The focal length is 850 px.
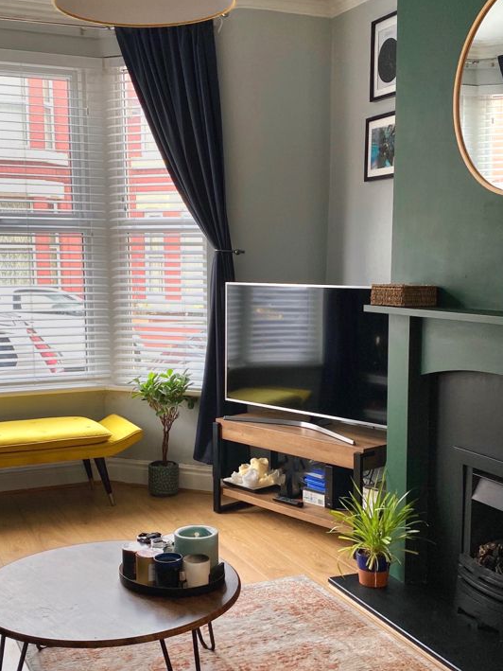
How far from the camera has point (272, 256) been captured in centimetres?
482

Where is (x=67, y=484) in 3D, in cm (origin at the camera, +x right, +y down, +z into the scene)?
(-109, 88, 497)

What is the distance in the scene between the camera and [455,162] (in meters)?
3.16

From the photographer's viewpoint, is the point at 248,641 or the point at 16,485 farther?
the point at 16,485

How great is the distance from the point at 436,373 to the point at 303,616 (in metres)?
1.06

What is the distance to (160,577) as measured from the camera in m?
2.34

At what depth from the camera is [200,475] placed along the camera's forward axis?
4863mm

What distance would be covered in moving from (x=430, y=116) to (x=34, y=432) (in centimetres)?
250

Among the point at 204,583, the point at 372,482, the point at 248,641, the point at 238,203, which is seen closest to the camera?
the point at 204,583

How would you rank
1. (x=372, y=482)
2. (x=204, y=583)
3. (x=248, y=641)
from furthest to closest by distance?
(x=372, y=482) → (x=248, y=641) → (x=204, y=583)

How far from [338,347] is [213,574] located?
5.70ft

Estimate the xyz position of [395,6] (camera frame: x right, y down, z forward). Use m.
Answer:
(0.69, -1.58, 4.21)

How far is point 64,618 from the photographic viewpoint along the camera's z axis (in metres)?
2.19

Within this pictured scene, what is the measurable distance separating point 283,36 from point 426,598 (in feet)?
10.1

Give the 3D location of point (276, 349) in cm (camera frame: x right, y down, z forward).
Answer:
(13, 7, 426)

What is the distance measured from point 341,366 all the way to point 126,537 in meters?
1.32

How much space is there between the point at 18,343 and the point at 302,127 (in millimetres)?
1994

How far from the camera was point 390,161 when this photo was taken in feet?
14.1

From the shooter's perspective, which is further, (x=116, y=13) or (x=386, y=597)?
(x=386, y=597)

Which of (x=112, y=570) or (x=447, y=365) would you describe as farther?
(x=447, y=365)

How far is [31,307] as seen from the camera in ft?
15.8

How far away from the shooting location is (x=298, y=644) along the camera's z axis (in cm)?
289

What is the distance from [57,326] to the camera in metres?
4.86
